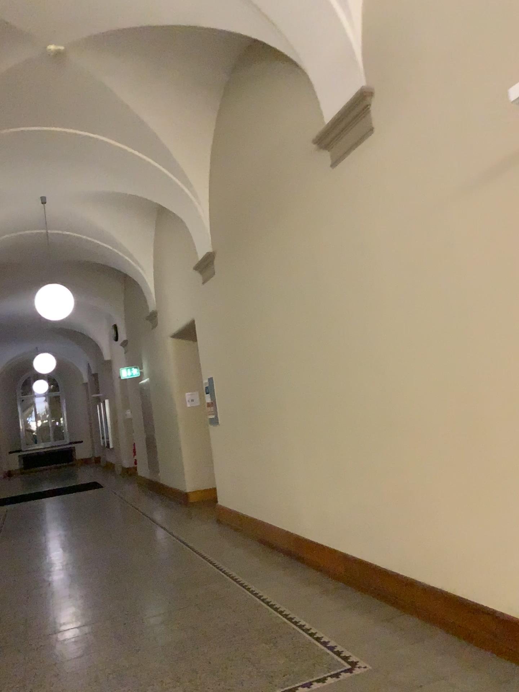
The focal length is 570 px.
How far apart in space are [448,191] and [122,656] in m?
3.33

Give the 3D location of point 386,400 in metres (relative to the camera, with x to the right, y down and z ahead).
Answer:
(0.83, 0.40, 3.73)

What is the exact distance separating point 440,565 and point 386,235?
1.98m

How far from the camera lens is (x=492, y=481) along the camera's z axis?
9.54 ft

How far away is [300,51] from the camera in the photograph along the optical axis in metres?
3.95

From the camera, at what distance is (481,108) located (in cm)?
277

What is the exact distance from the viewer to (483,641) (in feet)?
9.83

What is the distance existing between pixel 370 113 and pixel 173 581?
3913 millimetres

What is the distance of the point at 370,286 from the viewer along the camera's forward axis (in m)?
3.78

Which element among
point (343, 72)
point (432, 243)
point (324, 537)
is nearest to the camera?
point (432, 243)

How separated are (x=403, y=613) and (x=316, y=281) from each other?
2.38m

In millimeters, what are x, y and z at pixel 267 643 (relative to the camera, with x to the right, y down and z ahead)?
(55, 1805, 3398)

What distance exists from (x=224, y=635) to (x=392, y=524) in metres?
1.28

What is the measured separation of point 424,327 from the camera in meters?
3.31

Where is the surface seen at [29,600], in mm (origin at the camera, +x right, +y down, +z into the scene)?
(-1850, 2118, 4645)

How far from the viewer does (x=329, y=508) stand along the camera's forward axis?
4.55 meters

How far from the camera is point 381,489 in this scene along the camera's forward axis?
3863 mm

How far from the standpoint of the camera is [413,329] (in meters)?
3.40

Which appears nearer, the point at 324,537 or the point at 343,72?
the point at 343,72

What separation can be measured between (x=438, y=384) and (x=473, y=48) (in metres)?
1.72

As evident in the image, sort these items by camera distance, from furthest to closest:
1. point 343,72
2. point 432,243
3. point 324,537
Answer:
1. point 324,537
2. point 343,72
3. point 432,243
